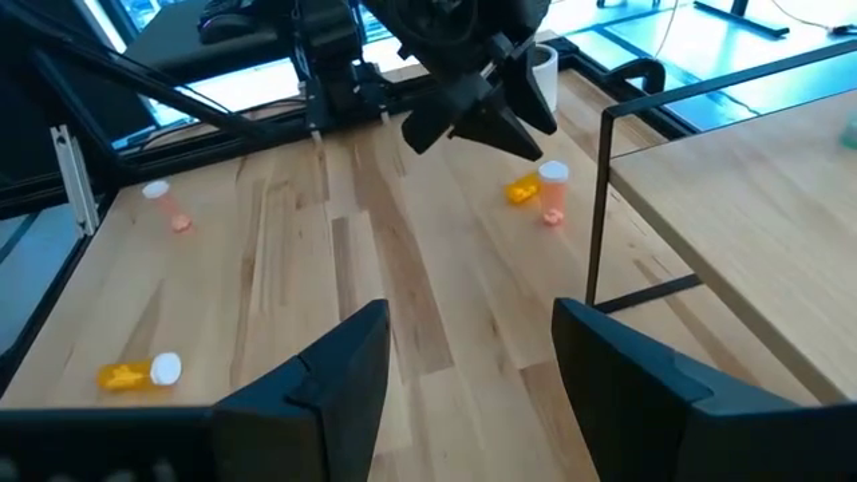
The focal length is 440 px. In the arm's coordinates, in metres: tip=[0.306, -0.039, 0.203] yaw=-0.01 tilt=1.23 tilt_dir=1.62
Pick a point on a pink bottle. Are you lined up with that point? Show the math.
Pink bottle: at (552, 169)
Where the gripper would land if lowered straight down: below the picture
Error right in the picture ≈ 0.075 m
Error up in the picture ≈ 0.282 m
Picture right, in the arm's axes = (cos(yaw), sin(yaw)) = (cos(-0.01), sin(-0.01)) = (1.000, -0.010)
Picture up, in the arm's axes = (-sin(yaw), cos(yaw)) = (0.010, 1.000)
Move = error right · picture right + error up · picture up = 0.075 · (1.000, -0.010) + 0.282 · (0.010, 1.000) = (0.078, 0.281) m
Goal = tip + move = (0.306, -0.039) + (0.078, 0.281) = (0.384, 0.242) m
Length of the move = √(0.078² + 0.281²) = 0.292 m
Lined up (within 0.02 m)? 0.292 ≥ 0.02, so no
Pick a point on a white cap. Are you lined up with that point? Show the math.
White cap: at (165, 374)
Where the gripper would land if lowered straight down: below the picture
Error right in the picture ≈ -0.276 m
Error up in the picture ≈ 0.134 m
Picture right, in the arm's axes = (cos(yaw), sin(yaw)) = (cos(-0.01), sin(-0.01)) = (1.000, -0.010)
Picture up, in the arm's axes = (-sin(yaw), cos(yaw)) = (0.010, 1.000)
Move = error right · picture right + error up · picture up = -0.276 · (1.000, -0.010) + 0.134 · (0.010, 1.000) = (-0.275, 0.137) m
Goal = tip + move = (0.306, -0.039) + (-0.275, 0.137) = (0.031, 0.098) m
Length of the move = √((-0.275)² + 0.137²) = 0.307 m
Lined up (within 0.02 m)? 0.307 ≥ 0.02, so no
